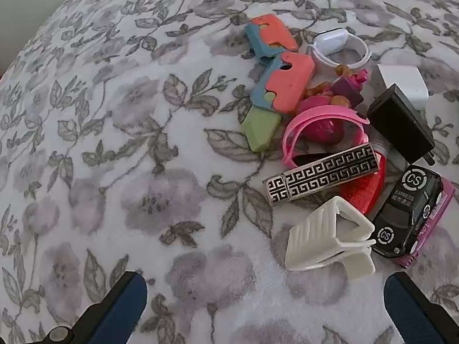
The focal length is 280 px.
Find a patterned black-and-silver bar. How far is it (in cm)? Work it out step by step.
Pixel: (325, 177)
Edges: (267, 191), (377, 155)
Apparent span = sqrt((377 - 267)^2 + (191 - 155)^2) = 116 px
Actual span ≈ 7.9 cm
Distance from the camera = focal length * actual span / apparent span = 280 * 7.9 / 116 = 19.1 cm
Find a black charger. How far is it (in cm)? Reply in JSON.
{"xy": [400, 125], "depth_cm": 17.8}
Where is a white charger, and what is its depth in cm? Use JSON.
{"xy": [402, 81], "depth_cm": 20.6}
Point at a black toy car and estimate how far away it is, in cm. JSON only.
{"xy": [409, 216], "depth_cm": 16.3}
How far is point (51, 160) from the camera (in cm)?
25.4
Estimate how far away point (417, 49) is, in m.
0.249
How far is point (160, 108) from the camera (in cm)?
25.5
